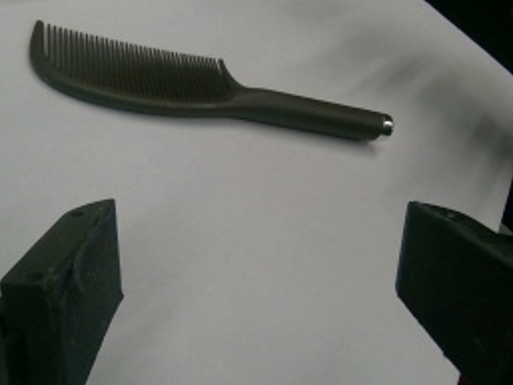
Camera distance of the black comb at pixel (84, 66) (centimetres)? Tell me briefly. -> That's 21.4 cm.
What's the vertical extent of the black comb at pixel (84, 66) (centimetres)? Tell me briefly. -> Its top is 1.9 cm up.
